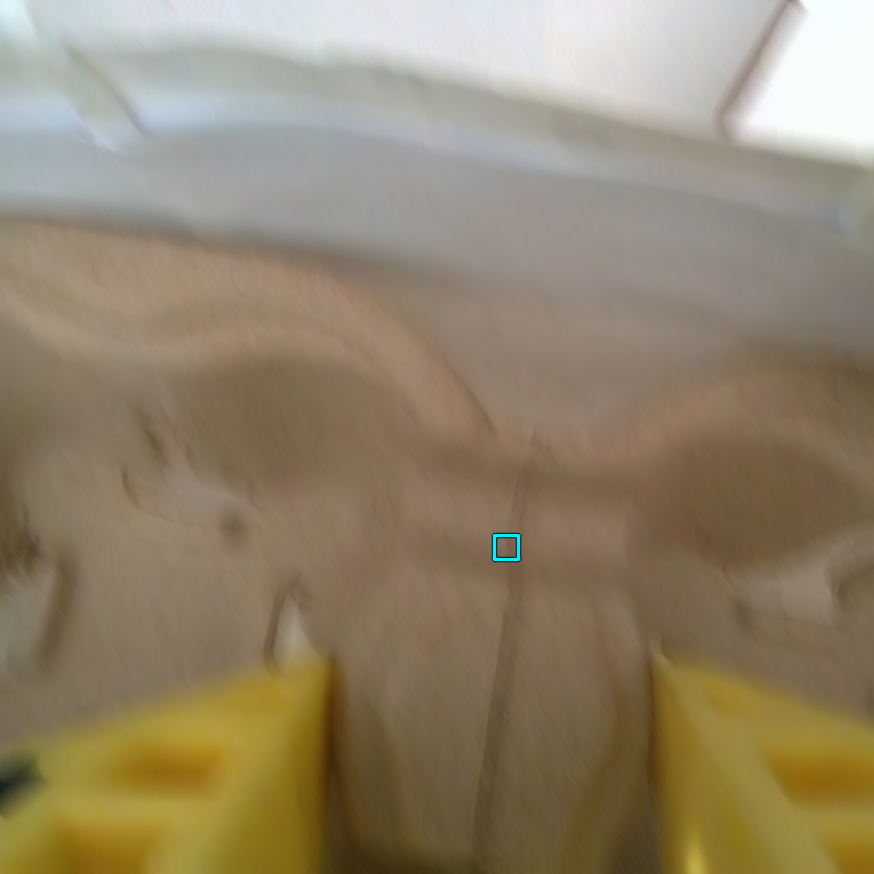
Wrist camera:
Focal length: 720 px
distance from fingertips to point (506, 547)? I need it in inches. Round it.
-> 1 in
